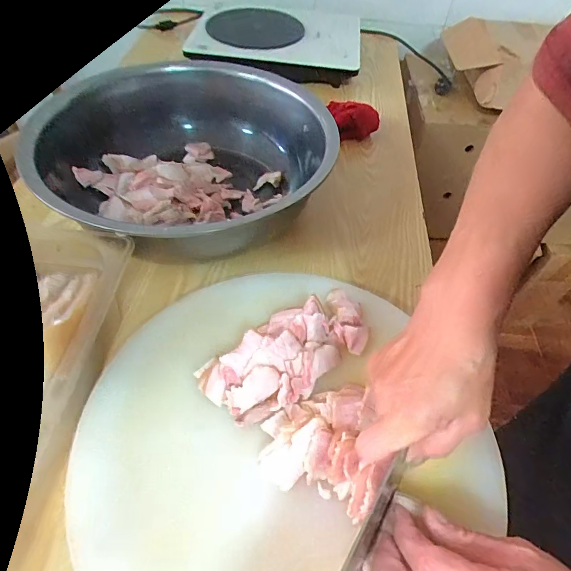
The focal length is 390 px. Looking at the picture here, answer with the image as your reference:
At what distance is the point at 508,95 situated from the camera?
828mm

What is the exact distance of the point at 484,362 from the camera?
0.868ft

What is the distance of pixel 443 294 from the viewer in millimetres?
283

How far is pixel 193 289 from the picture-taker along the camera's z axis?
469 millimetres

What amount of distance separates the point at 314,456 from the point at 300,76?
2.298ft

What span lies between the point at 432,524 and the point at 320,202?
1.259ft

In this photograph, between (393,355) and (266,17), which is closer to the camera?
(393,355)

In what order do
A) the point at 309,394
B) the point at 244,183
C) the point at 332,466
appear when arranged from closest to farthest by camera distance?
the point at 332,466 → the point at 309,394 → the point at 244,183

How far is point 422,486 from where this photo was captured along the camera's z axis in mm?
326

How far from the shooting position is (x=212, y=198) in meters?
0.539

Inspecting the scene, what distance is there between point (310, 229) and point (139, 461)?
1.053ft

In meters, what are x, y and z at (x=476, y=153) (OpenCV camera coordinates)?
(0.427, -0.296, 0.885)

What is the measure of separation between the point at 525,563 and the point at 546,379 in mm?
348

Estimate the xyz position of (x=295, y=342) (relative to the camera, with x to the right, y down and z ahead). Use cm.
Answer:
(0.9, 5.4, 37.5)

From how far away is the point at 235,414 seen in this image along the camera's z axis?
0.351 metres

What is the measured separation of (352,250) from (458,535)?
338mm

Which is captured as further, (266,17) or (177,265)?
(266,17)

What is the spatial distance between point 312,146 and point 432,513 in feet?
1.520

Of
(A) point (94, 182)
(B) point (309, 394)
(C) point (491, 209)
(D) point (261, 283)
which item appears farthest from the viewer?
(A) point (94, 182)

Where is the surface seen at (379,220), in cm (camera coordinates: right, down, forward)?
(13.7, -9.5, 57.9)

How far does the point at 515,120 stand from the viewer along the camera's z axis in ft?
0.996

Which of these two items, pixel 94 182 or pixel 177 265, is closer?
pixel 177 265

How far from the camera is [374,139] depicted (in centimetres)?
70.2
